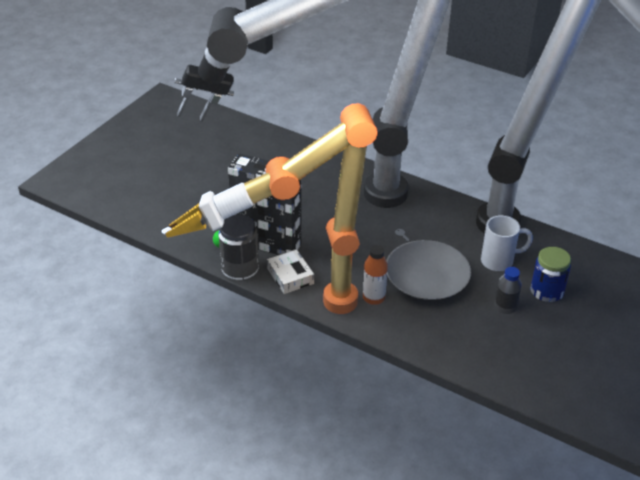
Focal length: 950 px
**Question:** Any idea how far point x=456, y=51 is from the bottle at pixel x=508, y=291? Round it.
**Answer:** Approx. 2.4 m.

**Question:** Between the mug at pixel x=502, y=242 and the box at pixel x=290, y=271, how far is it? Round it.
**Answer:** Approx. 0.5 m.

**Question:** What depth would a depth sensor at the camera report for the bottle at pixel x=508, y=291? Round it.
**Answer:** Approx. 2.0 m.

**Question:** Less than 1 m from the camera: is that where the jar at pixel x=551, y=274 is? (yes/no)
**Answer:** No.

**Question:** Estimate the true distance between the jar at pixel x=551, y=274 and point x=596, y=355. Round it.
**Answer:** Approx. 0.2 m.

